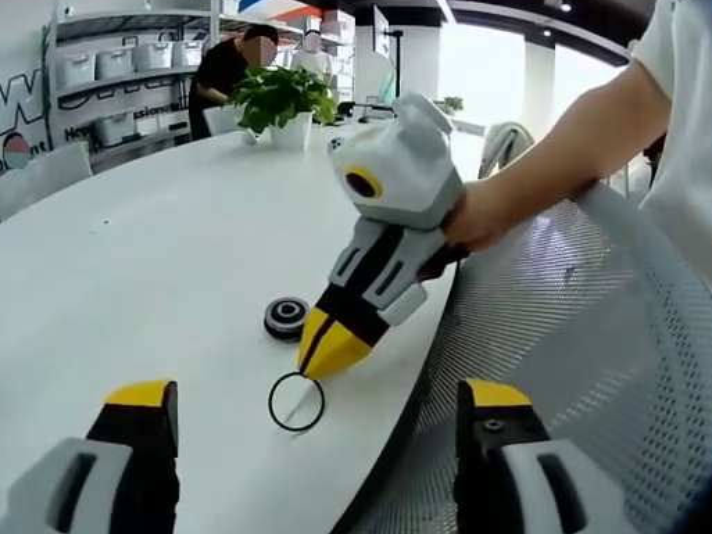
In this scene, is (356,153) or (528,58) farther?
(528,58)

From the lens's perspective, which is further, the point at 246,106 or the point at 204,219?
the point at 246,106

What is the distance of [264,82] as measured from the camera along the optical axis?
2.544 feet

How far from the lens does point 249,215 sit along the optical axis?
46.4 centimetres

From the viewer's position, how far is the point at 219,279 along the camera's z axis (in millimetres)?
316

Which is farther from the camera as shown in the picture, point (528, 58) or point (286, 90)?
point (528, 58)

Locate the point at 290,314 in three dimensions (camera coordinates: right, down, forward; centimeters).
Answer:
(-5.8, 4.3, 25.7)

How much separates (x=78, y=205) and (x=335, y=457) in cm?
81.7

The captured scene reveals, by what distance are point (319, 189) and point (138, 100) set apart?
2659mm

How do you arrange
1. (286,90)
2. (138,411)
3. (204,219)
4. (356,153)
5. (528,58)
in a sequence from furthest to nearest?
(528,58) → (286,90) → (204,219) → (356,153) → (138,411)

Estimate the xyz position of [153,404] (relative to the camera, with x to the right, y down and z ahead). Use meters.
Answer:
(-0.067, 0.048, 0.074)

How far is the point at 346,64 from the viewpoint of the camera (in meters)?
4.015

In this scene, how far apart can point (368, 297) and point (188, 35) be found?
3354mm

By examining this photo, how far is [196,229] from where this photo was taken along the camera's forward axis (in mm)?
413

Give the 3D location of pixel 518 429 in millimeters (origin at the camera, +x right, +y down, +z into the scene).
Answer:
(53, 52, 73)

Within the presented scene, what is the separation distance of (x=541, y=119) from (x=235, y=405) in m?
5.906

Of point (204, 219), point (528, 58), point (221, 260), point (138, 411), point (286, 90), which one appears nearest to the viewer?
point (138, 411)

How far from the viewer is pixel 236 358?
23.0 cm

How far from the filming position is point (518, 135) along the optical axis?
0.752 meters

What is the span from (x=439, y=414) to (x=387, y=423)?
4.1 centimetres

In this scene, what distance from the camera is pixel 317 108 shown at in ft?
2.712

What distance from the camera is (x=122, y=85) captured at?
148.4cm

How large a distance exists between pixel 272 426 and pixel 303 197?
1.434 feet
